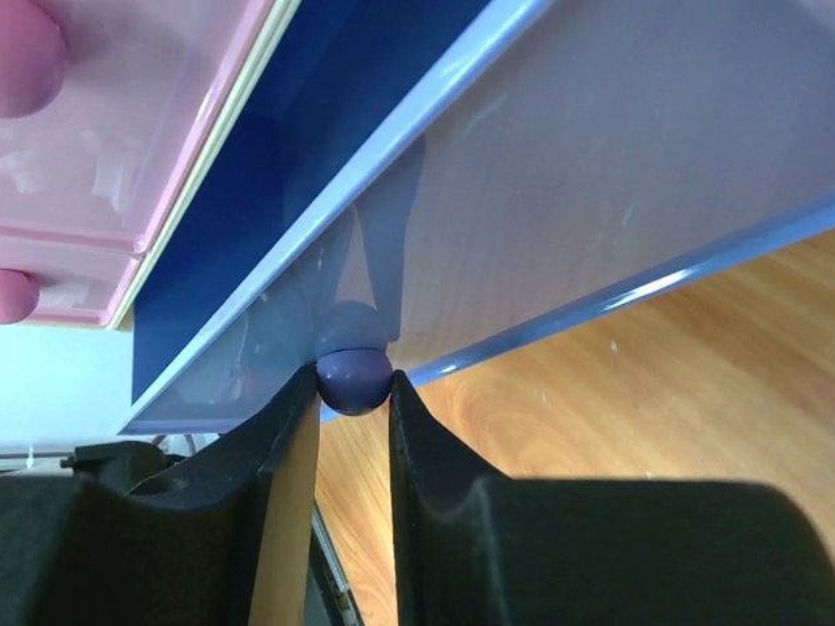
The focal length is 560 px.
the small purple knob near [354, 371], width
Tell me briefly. Width-wise, the small purple knob near [354, 371] comes in at 1.7cm.
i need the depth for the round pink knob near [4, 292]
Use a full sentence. From the viewpoint of this photo, the round pink knob near [4, 292] is 16.3cm away.
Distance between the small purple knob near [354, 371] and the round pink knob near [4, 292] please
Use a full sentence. The direct distance between the small purple knob near [354, 371] and the round pink knob near [4, 292] works out to 11.0cm.
